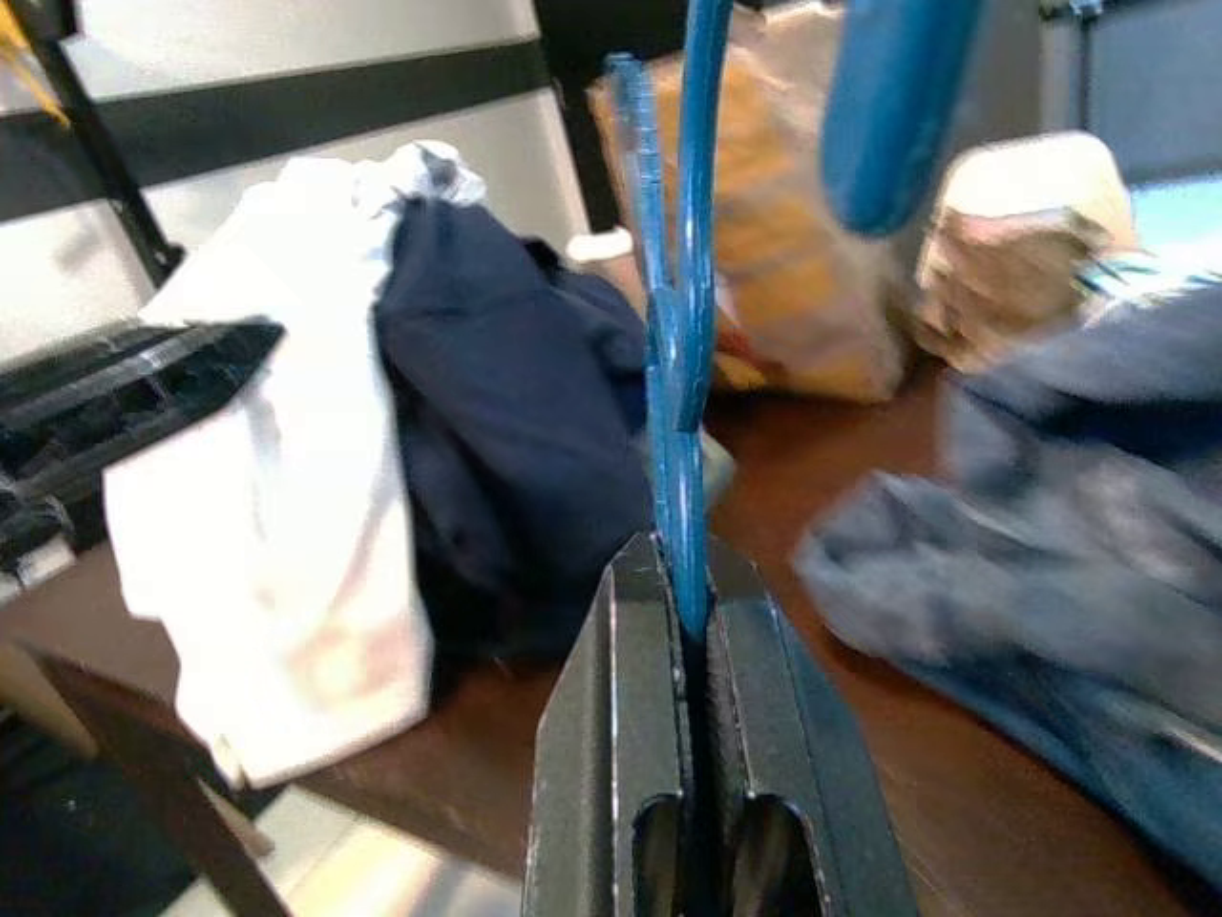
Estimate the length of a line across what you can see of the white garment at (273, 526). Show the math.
True size ≈ 35.7 cm
Opposite edges: (245, 779), (314, 158)
Apparent size = √((314 − 245)² + (779 − 158)²) = 625 px
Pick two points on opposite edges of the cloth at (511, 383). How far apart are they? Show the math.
True size ≈ 24.8 cm
Opposite edges: (508, 231), (518, 653)
Apparent size = √((518 − 508)² + (653 − 231)²) = 422 px
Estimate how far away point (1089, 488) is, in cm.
27.2
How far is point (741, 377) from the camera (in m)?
0.597
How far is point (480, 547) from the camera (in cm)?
38.3
